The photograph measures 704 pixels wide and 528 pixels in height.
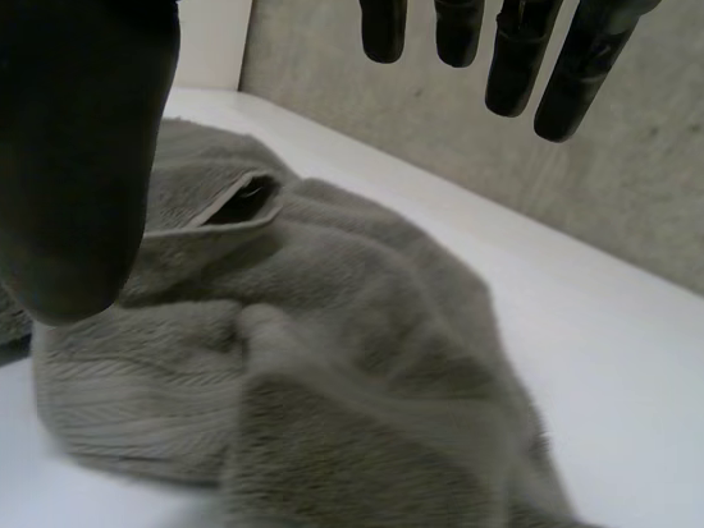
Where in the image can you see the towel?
(325, 375)

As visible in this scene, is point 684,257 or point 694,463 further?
point 684,257

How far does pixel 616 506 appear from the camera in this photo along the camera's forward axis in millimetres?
270

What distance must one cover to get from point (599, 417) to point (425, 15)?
576 mm

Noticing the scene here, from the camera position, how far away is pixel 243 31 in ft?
2.847

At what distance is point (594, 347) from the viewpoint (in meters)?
0.410

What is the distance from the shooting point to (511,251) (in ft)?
1.798

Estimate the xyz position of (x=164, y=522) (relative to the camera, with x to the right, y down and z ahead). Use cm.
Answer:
(-7.2, 9.9, 19.8)

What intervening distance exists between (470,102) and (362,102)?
0.594ft

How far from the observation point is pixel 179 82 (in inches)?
31.95

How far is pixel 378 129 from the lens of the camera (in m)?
0.775

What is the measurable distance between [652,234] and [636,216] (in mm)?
27

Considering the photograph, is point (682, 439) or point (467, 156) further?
point (467, 156)

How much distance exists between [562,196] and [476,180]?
118 mm

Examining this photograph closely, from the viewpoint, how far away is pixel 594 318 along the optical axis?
1.490ft

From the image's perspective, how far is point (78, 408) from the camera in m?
0.204

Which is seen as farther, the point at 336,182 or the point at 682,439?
the point at 336,182

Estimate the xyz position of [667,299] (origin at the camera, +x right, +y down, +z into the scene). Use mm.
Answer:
(341, 39, 537)
